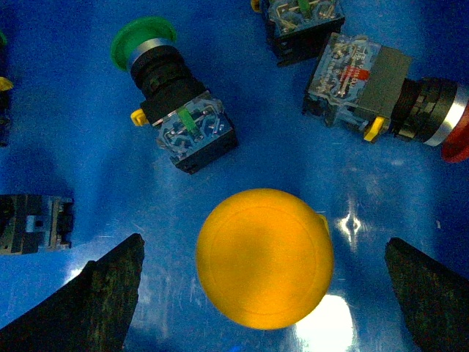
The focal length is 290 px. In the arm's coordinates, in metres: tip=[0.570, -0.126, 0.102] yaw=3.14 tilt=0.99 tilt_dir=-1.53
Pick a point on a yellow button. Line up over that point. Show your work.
Yellow button: at (264, 268)
Where the gripper would land: (259, 240)
Offset right in the picture: about 0.000 m
Offset up in the picture: about -0.012 m
Picture right, in the arm's axes = (cos(yaw), sin(yaw)) = (cos(3.14), sin(3.14)) = (-1.000, 0.002)
Picture up, in the arm's axes = (-sin(yaw), cos(yaw)) = (-0.002, -1.000)
Move = offset right * picture right + offset up * picture up = 0.000 * (-1.000, 0.002) + (-0.012) * (-0.002, -1.000) = (0.000, 0.012) m
New position = tip + move = (0.570, -0.126) + (0.000, 0.012) = (0.570, -0.114) m
Length of the move = sqrt(0.000^2 + 0.012^2) = 0.012 m
Lined up already (within 0.02 m)? 0.012 < 0.02, so yes
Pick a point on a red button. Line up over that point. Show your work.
Red button: at (366, 80)
Where the gripper would land: (259, 240)
Offset right in the picture: about 0.052 m
Offset up in the picture: about 0.075 m
Picture right, in the arm's axes = (cos(yaw), sin(yaw)) = (cos(3.14), sin(3.14)) = (-1.000, 0.002)
Picture up, in the arm's axes = (-sin(yaw), cos(yaw)) = (-0.002, -1.000)
Move = offset right * picture right + offset up * picture up = 0.052 * (-1.000, 0.002) + 0.075 * (-0.002, -1.000) = (-0.052, -0.075) m
New position = tip + move = (0.570, -0.126) + (-0.052, -0.075) = (0.518, -0.201) m
Length of the move = sqrt((-0.052)^2 + (-0.075)^2) = 0.091 m
Lined up already (within 0.02 m)? 0.091 >= 0.02, so no
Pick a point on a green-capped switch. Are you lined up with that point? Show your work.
Green-capped switch: at (168, 95)
Where the gripper would land: (259, 240)
Offset right in the picture: about -0.042 m
Offset up in the picture: about 0.074 m
Picture right, in the arm's axes = (cos(yaw), sin(yaw)) = (cos(3.14), sin(3.14)) = (-1.000, 0.002)
Picture up, in the arm's axes = (-sin(yaw), cos(yaw)) = (-0.002, -1.000)
Move = offset right * picture right + offset up * picture up = -0.042 * (-1.000, 0.002) + 0.074 * (-0.002, -1.000) = (0.042, -0.074) m
New position = tip + move = (0.570, -0.126) + (0.042, -0.074) = (0.612, -0.200) m
Length of the move = sqrt(0.042^2 + (-0.074)^2) = 0.085 m
Lined up (within 0.02 m)? 0.085 >= 0.02, so no
